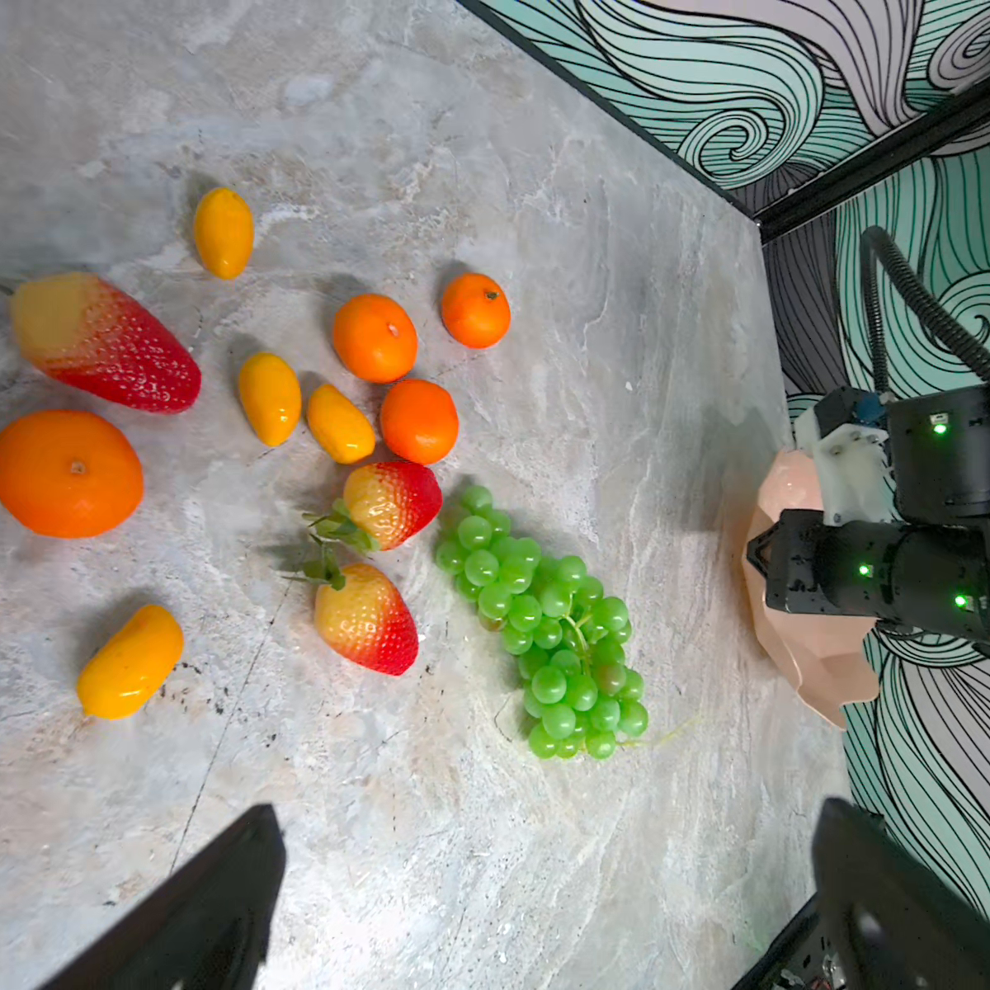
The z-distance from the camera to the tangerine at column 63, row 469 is 7.4 inches.
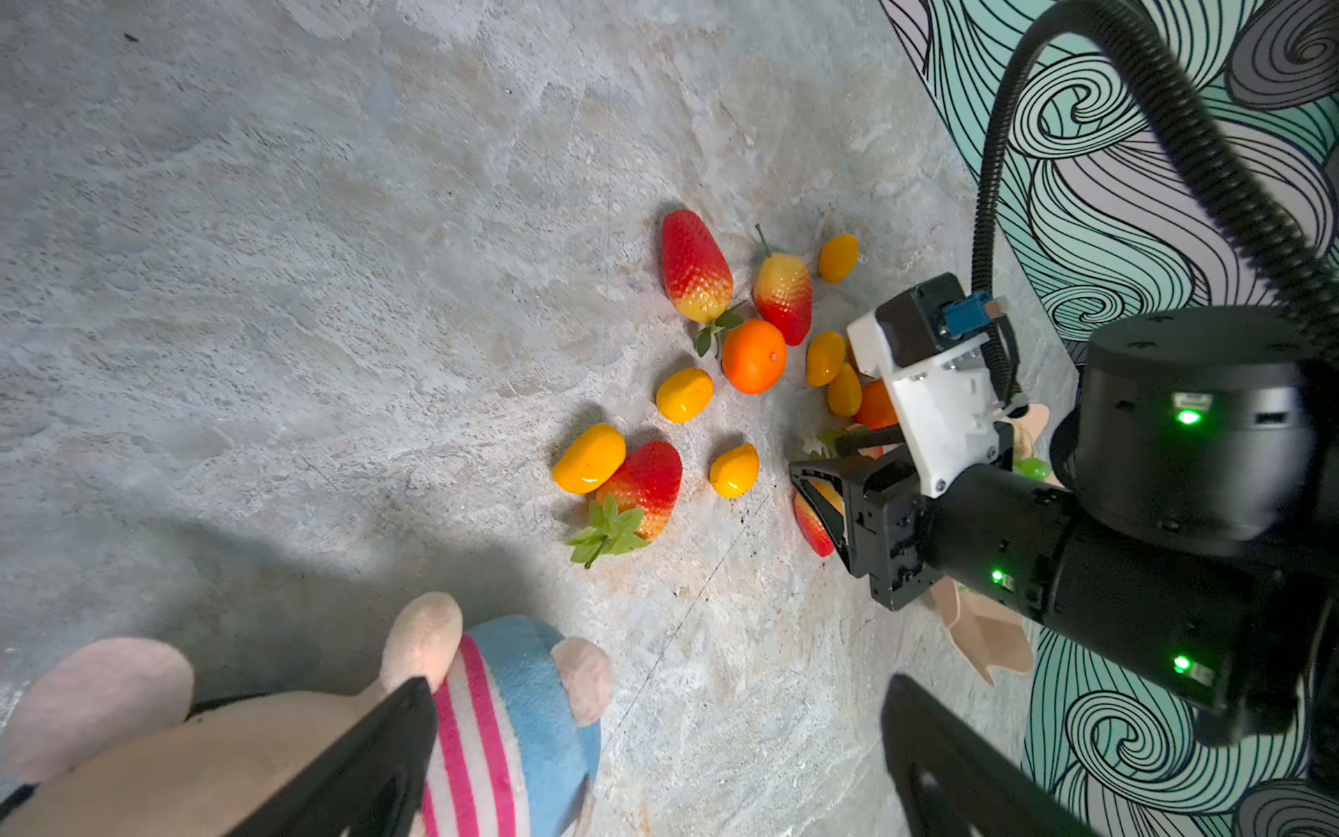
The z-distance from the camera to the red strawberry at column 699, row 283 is 10.0 inches.
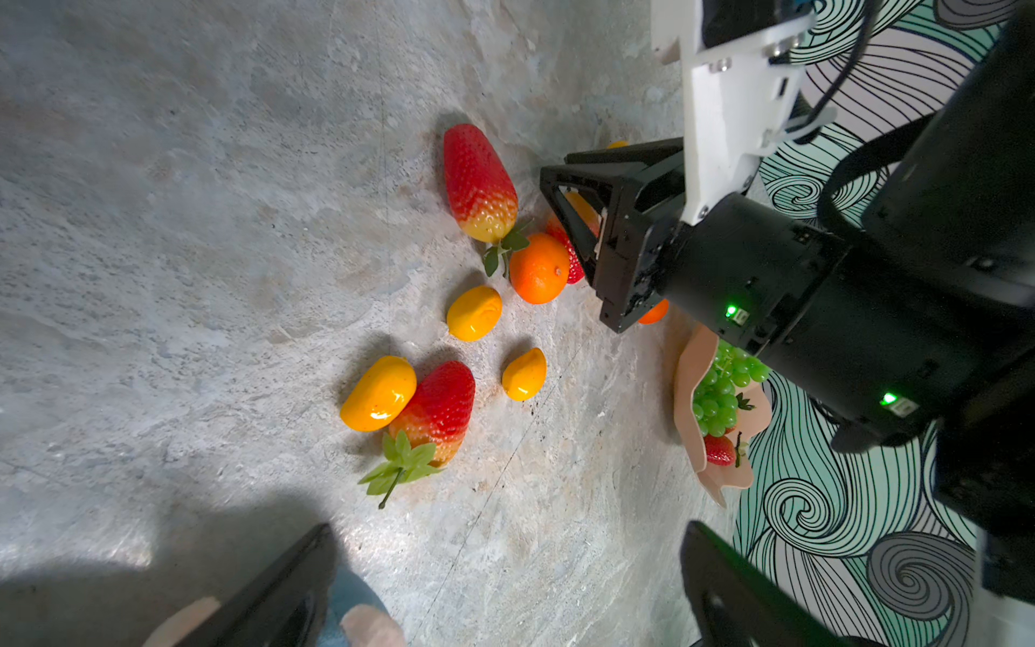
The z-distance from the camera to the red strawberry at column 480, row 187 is 7.5 inches.
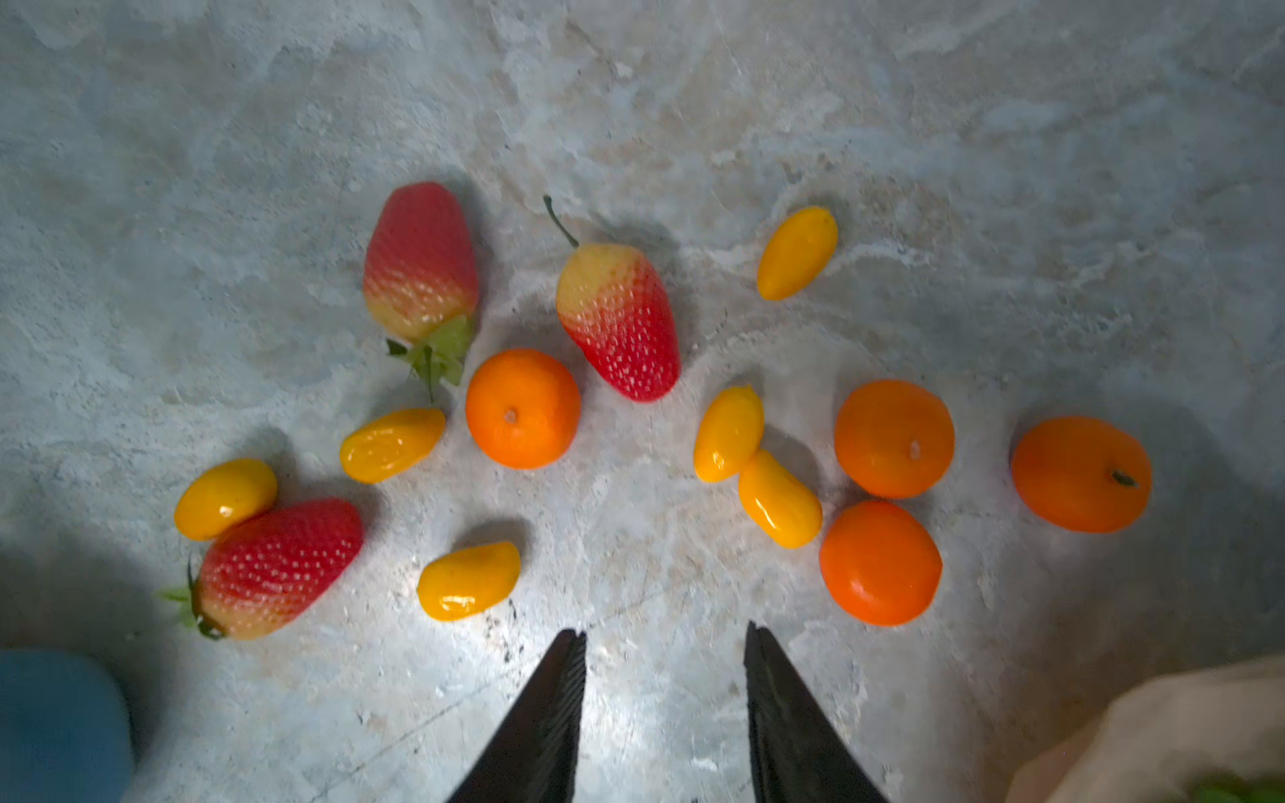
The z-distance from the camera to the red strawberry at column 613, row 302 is 6.4 inches.
